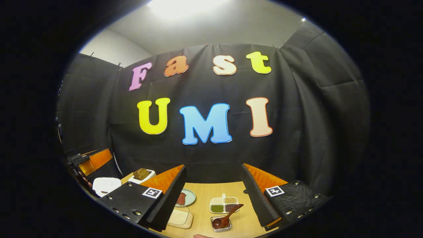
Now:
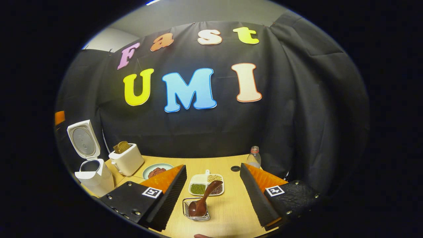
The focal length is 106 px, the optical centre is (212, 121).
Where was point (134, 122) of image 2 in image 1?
[150, 149]
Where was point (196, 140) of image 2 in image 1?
[212, 169]
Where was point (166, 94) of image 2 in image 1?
[184, 127]
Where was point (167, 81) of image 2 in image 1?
[184, 115]
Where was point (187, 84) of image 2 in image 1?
[204, 119]
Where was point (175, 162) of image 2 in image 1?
[192, 186]
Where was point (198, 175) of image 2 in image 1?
[216, 198]
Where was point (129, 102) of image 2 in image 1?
[144, 130]
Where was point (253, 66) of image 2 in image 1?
[266, 100]
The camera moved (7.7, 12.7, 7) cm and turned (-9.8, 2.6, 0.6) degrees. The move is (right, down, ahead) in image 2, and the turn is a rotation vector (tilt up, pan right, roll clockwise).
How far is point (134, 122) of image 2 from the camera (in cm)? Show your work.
In image 1: (150, 149)
Lens distortion: too large to triangulate
Depth by eye ~ 66.6 cm
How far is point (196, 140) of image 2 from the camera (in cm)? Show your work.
In image 1: (212, 169)
Lens distortion: too large to triangulate
Depth by eye ~ 69.2 cm
